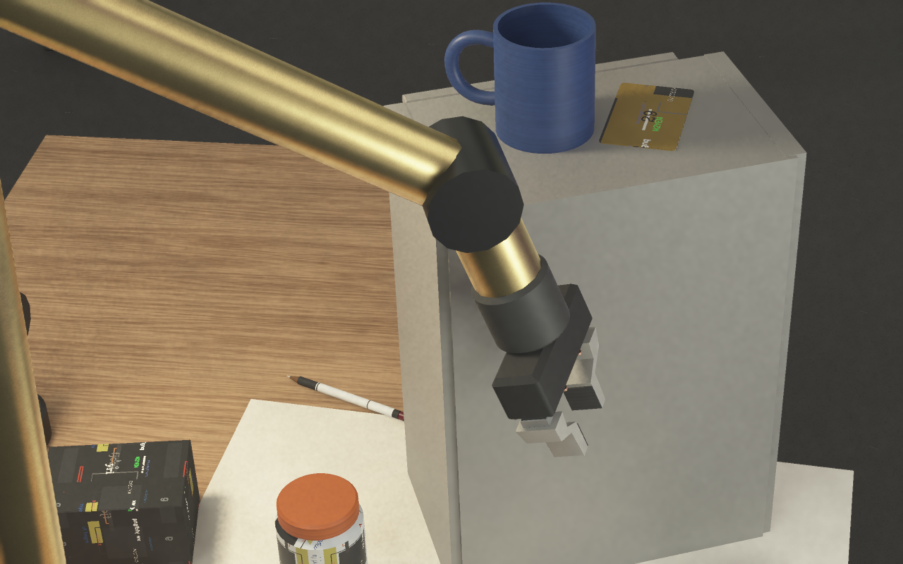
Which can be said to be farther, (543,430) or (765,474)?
(765,474)

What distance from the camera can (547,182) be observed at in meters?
1.19

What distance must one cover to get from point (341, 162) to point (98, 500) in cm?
49.5

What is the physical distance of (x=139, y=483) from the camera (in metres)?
1.39

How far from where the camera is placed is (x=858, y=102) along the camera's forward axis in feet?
11.09

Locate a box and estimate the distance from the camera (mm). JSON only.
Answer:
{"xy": [126, 502], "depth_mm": 1371}

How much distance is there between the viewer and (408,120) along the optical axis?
101.5cm

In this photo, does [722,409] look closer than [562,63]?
No

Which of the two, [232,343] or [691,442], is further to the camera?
[232,343]

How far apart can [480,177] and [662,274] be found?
0.26m

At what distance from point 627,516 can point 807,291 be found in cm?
160.8

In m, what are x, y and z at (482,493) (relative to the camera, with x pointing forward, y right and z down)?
(1.304, 0.023, 0.156)

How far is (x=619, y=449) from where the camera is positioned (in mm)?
1314

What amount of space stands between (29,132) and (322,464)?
207.2 centimetres

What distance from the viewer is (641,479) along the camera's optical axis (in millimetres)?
1338

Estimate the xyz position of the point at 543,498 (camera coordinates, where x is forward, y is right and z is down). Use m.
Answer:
(1.322, 0.069, 0.162)

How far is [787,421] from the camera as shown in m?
2.63

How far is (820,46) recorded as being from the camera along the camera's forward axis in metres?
3.56

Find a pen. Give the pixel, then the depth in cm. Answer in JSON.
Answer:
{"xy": [348, 397], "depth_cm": 155.7}
